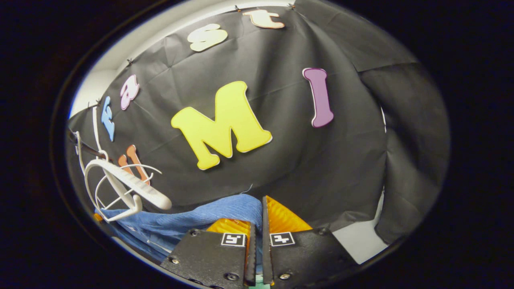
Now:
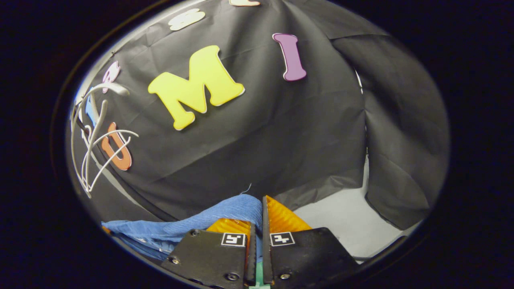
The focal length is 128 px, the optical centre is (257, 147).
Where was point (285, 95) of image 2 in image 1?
[311, 141]
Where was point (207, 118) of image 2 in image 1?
[231, 162]
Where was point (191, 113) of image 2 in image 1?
[216, 156]
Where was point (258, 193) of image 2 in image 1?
hidden
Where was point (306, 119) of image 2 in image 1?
[330, 164]
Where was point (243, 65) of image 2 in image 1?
[271, 108]
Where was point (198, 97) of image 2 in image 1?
[224, 141]
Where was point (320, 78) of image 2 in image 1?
[346, 119]
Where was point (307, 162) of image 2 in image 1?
[325, 201]
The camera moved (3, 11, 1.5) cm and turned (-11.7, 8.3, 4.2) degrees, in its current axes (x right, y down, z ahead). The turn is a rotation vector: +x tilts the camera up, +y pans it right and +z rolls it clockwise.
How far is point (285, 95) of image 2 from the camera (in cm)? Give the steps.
Match in image 1: (311, 141)
Lens distortion: too large to triangulate
Depth by eye ≈ 50.4 cm
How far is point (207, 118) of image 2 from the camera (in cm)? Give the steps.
Match in image 1: (231, 162)
Lens distortion: too large to triangulate
Depth by eye ≈ 47.4 cm
